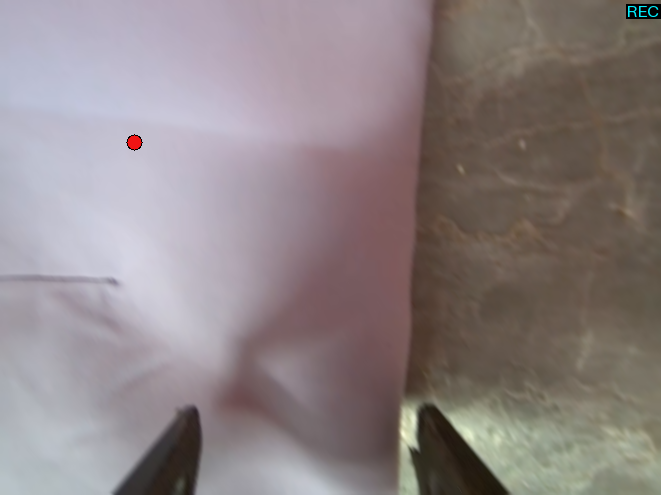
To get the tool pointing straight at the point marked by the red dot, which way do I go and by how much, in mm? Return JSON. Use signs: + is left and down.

{"left_mm": 45, "down_mm": -64}

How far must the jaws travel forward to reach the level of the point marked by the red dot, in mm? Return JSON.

{"result_mm": 36}

